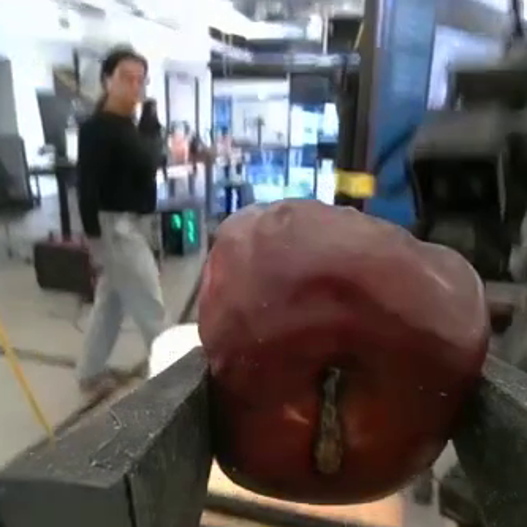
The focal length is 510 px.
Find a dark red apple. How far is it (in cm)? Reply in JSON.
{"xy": [339, 315], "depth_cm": 8.5}
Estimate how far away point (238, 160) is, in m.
5.307
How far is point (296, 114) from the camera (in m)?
5.287
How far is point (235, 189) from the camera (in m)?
5.353
